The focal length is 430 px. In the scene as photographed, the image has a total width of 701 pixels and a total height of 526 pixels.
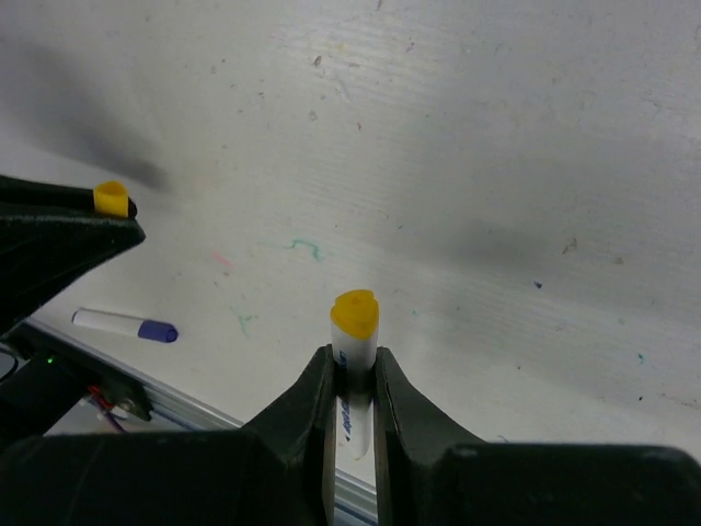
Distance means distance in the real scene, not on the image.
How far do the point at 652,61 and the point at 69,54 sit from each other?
0.707ft

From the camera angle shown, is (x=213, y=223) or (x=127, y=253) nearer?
(x=213, y=223)

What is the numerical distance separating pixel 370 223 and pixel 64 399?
41.9 centimetres

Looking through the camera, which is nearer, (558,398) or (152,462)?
(152,462)

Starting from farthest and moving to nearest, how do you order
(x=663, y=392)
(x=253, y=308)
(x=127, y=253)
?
1. (x=127, y=253)
2. (x=253, y=308)
3. (x=663, y=392)

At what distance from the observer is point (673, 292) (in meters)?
0.14

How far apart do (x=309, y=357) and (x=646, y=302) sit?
0.570 feet

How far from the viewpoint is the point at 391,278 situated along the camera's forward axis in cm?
18.6

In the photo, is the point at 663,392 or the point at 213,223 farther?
the point at 213,223

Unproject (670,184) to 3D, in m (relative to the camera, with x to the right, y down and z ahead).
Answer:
(0.086, -0.024, 0.117)

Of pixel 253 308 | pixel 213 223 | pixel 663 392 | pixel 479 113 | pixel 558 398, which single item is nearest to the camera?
pixel 479 113

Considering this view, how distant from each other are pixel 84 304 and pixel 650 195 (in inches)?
15.41

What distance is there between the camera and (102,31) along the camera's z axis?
0.549 ft

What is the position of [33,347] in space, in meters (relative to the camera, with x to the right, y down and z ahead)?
(-0.360, 0.086, 0.470)

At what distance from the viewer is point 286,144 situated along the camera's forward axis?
16.4 cm

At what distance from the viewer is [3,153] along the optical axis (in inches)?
10.19

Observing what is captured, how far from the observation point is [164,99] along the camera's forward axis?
6.94 inches

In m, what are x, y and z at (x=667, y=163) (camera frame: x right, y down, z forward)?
(0.083, -0.029, 0.115)

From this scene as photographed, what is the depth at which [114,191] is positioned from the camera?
0.597 ft

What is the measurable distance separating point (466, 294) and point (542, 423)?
0.08m

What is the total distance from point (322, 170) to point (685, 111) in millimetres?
112

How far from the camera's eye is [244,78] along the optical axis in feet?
0.50

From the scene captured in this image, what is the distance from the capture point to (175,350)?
33.3 centimetres
